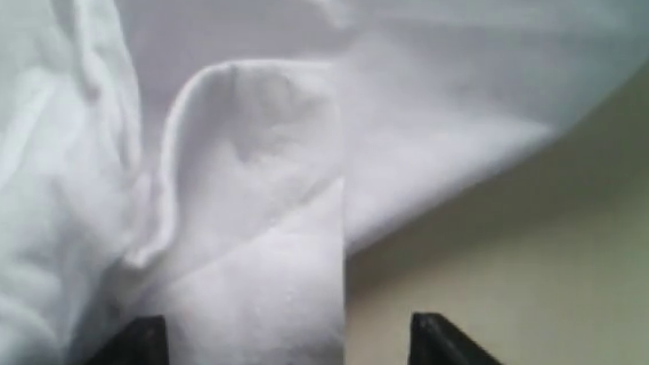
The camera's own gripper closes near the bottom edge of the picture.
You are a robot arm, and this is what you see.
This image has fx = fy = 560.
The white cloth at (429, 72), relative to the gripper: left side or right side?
right
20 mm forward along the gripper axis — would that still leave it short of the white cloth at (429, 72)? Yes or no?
yes
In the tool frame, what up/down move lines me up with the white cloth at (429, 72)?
52 mm up
